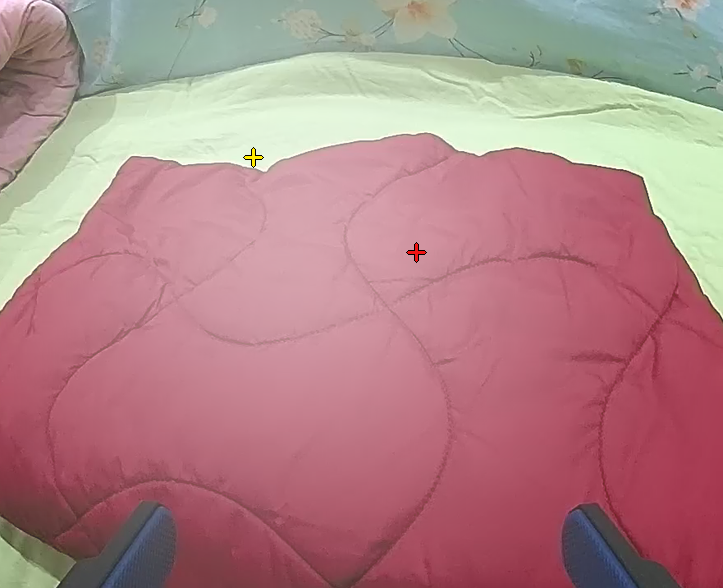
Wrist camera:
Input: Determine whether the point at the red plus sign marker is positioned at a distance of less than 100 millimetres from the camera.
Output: No.
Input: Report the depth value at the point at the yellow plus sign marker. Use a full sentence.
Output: Measured from the camera, the point at the yellow plus sign marker is 540 millimetres away.
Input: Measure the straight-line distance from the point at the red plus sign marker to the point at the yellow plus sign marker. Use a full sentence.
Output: As the crow flies, the point at the red plus sign marker to the point at the yellow plus sign marker is 346 millimetres.
